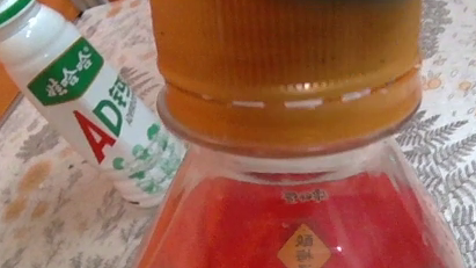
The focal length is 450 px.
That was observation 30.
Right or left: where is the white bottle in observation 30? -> left
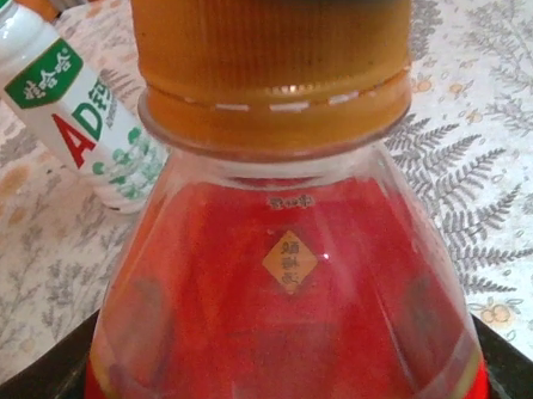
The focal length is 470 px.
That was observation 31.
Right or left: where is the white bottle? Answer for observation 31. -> left
